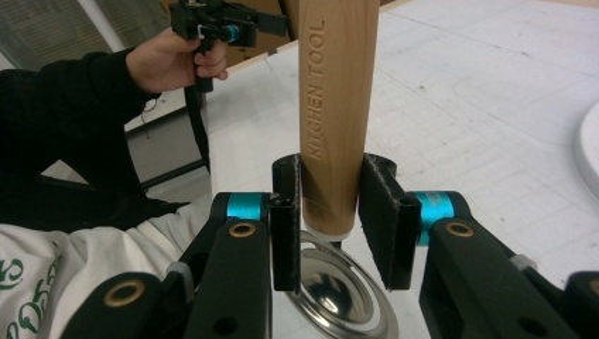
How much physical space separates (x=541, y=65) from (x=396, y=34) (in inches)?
8.88

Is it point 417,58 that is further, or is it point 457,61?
point 417,58

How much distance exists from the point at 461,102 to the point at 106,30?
8.813 feet

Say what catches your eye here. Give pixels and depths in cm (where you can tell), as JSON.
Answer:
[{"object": "metal bowl", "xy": [339, 297]}, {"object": "ladle", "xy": [338, 113], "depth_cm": 8.8}]

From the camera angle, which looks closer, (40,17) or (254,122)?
(254,122)

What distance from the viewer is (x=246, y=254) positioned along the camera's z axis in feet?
0.191

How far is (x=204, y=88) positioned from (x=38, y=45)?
8.889ft

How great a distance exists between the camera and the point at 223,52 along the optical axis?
15.98 inches

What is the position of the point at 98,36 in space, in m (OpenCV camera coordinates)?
(-1.546, -1.026, 2.345)

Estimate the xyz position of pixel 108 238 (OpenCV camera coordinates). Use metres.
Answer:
(-0.214, 0.077, 0.342)

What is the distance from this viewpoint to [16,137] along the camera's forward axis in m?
0.399

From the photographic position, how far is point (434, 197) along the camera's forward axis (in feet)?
0.250

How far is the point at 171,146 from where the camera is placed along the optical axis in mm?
2048

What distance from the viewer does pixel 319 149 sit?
93mm

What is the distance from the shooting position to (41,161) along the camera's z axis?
44.3cm

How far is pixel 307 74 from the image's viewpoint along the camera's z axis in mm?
87

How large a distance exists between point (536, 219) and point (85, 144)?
1.799ft

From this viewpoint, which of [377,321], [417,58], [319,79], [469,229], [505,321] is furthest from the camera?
[417,58]
